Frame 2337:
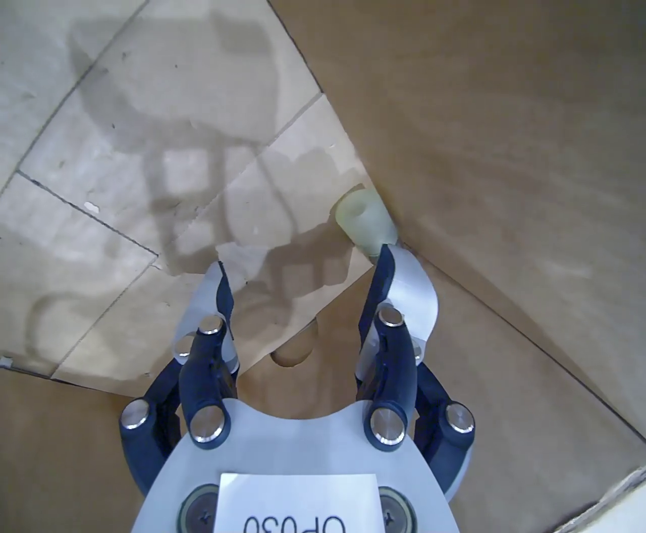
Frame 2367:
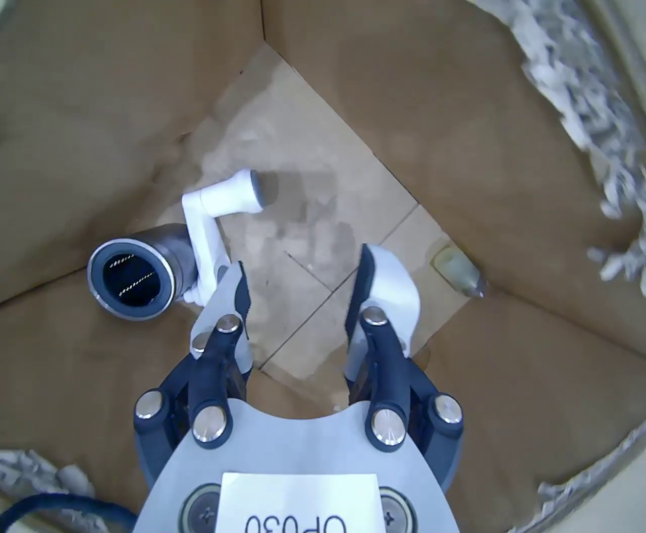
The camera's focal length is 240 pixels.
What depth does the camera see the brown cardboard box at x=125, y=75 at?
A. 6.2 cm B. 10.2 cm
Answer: B. 10.2 cm
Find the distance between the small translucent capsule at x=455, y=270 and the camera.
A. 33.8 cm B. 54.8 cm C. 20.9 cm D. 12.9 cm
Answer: C. 20.9 cm
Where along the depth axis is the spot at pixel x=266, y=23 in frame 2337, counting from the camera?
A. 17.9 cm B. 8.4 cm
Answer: B. 8.4 cm
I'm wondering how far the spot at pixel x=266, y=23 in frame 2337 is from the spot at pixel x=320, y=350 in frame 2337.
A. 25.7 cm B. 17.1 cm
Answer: B. 17.1 cm
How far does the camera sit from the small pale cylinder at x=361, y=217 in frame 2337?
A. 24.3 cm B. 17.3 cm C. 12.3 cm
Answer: C. 12.3 cm
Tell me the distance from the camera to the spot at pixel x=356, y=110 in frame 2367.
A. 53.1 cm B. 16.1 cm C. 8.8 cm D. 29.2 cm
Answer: B. 16.1 cm
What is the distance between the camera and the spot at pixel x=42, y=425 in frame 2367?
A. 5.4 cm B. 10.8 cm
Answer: B. 10.8 cm
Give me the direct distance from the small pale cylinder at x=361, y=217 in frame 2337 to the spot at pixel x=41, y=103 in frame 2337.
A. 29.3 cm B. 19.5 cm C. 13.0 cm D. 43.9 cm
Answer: C. 13.0 cm
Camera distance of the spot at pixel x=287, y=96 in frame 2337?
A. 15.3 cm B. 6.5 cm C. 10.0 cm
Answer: C. 10.0 cm
